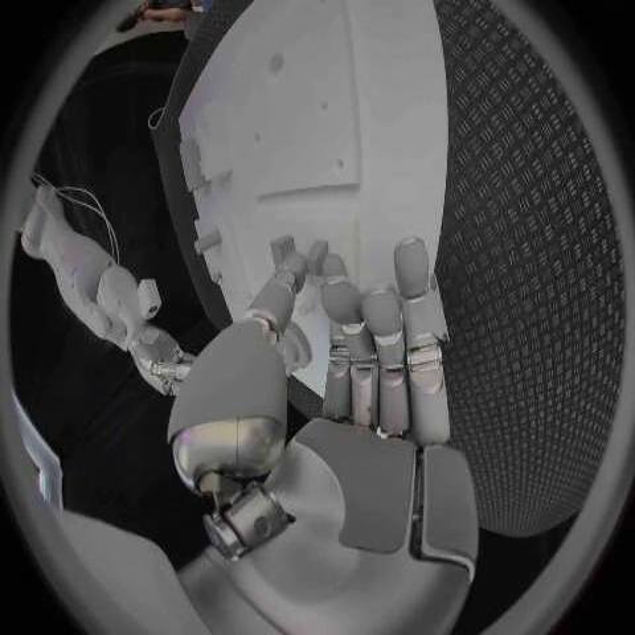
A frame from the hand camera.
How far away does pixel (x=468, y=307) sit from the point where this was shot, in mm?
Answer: Roughly 94 mm.
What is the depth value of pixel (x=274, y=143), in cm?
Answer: 11.3 cm from the camera.
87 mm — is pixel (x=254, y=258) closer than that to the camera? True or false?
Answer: False.
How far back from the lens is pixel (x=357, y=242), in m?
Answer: Estimated at 0.118 m.
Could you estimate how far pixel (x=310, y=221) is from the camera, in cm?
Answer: Pixel (x=310, y=221) sits about 12.7 cm away.
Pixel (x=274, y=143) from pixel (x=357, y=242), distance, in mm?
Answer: My estimate is 93 mm.
